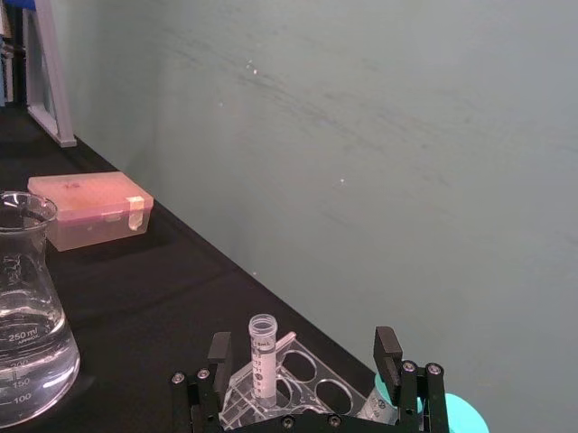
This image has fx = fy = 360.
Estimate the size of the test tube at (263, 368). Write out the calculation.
Real size ≈ 6.2 cm
Edges: (263, 314), (263, 399)
Size in the image = 399 − 314 = 85 px
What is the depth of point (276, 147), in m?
0.847
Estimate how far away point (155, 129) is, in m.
1.086
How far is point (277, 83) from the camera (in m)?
0.811
